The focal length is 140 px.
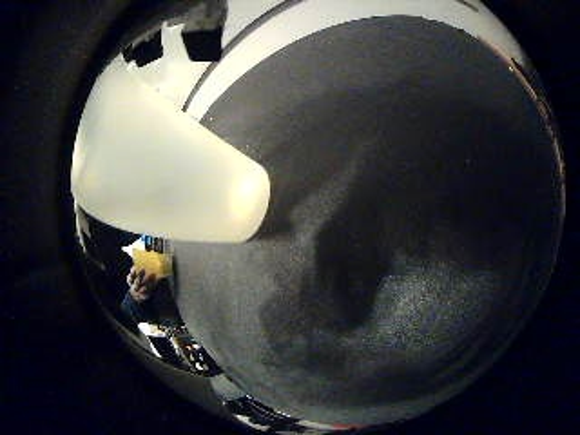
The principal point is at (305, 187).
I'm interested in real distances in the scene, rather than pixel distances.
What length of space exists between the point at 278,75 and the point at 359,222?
0.278m

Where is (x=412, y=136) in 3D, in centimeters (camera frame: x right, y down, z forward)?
(6.2, -2.8, 6.9)

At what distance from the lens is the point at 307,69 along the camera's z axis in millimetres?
164

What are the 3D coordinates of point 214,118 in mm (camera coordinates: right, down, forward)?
(-295, -196, 337)

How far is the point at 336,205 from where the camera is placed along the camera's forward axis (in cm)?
7.9

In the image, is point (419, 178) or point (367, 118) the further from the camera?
point (367, 118)

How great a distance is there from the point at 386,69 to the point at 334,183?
0.128 m

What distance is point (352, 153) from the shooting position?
0.279ft

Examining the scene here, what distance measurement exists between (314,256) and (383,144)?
7.9cm

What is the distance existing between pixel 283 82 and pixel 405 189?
21.9 cm

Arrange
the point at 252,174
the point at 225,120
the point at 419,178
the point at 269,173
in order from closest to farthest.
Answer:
1. the point at 419,178
2. the point at 252,174
3. the point at 269,173
4. the point at 225,120

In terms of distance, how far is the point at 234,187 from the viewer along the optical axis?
0.071 m

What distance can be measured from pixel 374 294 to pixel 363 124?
0.105 m

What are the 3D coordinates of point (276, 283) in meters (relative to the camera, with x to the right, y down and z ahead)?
(-0.024, 0.069, 0.079)

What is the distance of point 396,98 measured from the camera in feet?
0.273

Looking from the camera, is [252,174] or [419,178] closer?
[419,178]

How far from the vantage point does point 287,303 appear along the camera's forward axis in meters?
0.070

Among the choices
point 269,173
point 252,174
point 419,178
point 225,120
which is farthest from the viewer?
point 225,120

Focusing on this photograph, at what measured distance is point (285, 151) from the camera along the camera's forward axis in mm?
114

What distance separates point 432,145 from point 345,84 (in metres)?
0.098

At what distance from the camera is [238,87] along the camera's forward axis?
35.4 centimetres

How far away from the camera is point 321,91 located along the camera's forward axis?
125 mm

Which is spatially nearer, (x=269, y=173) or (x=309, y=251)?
(x=309, y=251)
